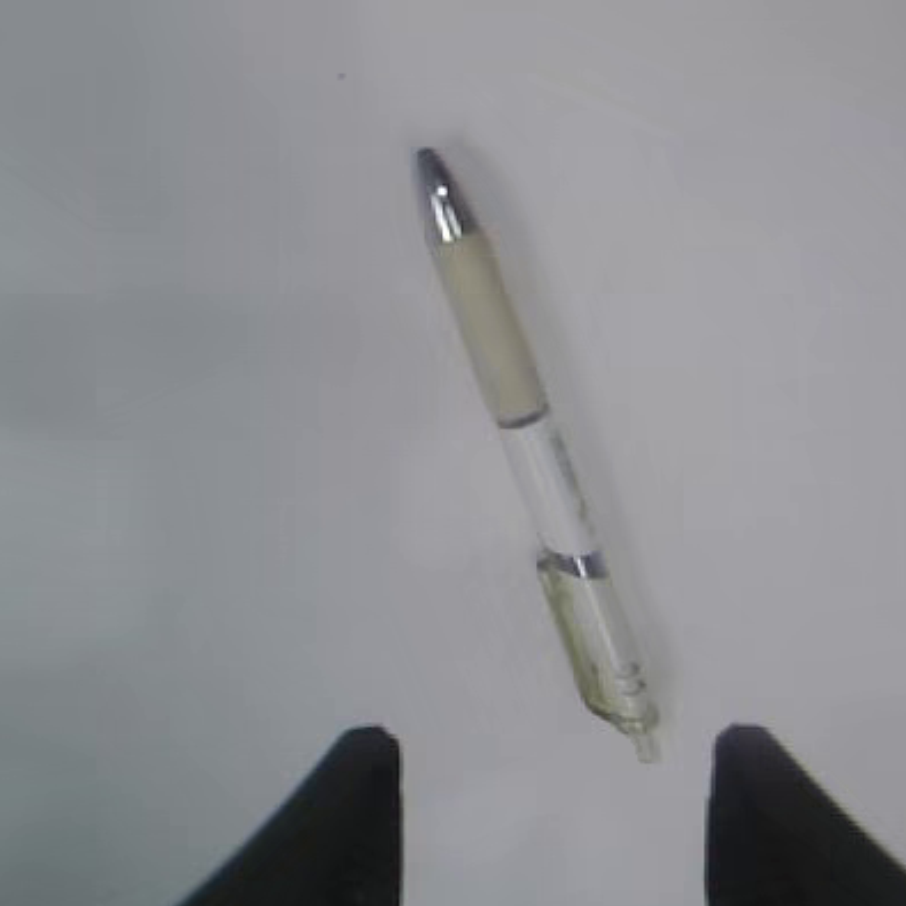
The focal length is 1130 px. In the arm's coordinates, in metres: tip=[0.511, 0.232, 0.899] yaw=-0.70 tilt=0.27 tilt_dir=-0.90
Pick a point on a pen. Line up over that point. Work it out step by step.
Pen: at (530, 448)
Where the gripper would land: (390, 422)
Offset right in the picture ~ 0.028 m
Offset up in the picture ~ -0.005 m
Picture right, in the arm's axes = (cos(yaw), sin(yaw)) = (cos(-0.70), sin(-0.70)) = (0.765, -0.644)
Picture up, in the arm's axes = (-sin(yaw), cos(yaw)) = (0.644, 0.765)
Move = offset right * picture right + offset up * picture up = 0.028 * (0.765, -0.644) + (-0.005) * (0.644, 0.765) = (0.018, -0.022) m
New position = tip + move = (0.511, 0.232) + (0.018, -0.022) = (0.529, 0.210) m
Length of the move = sqrt(0.018**2 + (-0.022)**2) = 0.028 m
Lined up before the move (within 0.02 m)? 0.028 >= 0.02, so no
